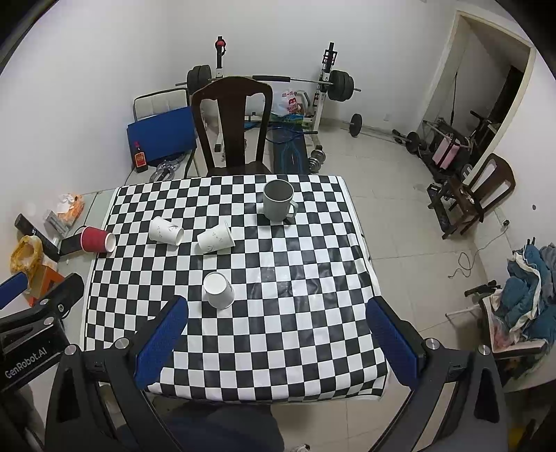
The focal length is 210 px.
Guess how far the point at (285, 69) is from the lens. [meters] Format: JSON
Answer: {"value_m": 1.730}
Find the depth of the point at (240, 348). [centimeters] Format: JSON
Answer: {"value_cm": 45.8}
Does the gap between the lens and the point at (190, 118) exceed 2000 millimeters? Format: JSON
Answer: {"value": false}
